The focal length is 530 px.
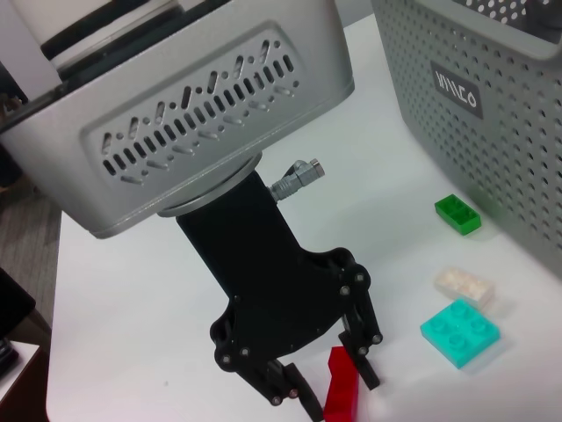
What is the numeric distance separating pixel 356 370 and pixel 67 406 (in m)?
0.21

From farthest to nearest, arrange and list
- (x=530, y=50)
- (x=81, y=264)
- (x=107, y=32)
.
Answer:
(x=81, y=264) > (x=530, y=50) > (x=107, y=32)

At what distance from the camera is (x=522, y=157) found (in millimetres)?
278

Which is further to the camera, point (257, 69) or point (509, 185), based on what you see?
point (509, 185)

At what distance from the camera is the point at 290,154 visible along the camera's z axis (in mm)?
521

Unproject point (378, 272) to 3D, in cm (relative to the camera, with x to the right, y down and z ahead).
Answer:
(6.4, 4.1, 37.1)

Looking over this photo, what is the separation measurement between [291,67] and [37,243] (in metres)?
2.13

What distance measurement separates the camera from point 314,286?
236 millimetres

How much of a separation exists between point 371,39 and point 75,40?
0.53 metres

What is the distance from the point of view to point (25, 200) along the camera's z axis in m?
2.37

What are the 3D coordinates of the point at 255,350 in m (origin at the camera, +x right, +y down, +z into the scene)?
(-0.014, 0.062, 0.244)

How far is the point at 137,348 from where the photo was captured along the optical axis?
0.40 metres

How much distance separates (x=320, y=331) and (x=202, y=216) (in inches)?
3.32

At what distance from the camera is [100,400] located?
37.5 centimetres

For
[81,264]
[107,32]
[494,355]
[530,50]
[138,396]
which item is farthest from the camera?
[81,264]

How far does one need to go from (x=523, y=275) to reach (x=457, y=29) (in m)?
0.15

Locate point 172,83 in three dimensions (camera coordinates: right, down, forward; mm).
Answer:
(-33, -39, 157)

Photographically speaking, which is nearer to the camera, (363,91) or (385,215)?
(385,215)

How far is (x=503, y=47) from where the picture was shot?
23.7cm

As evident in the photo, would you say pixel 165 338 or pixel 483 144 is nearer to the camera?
pixel 483 144

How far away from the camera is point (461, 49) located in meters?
0.28

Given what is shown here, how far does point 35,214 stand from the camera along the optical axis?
7.341 feet

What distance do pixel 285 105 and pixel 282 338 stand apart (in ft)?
0.39
